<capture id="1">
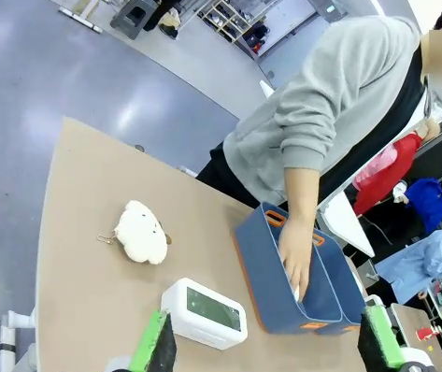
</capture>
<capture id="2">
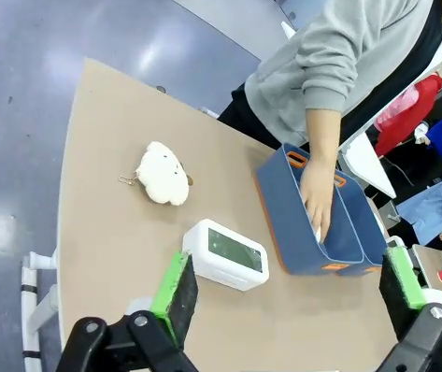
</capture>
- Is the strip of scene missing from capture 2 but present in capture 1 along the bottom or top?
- Top
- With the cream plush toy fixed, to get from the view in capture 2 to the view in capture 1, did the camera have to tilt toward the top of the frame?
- Yes
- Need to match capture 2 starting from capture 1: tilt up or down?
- Down
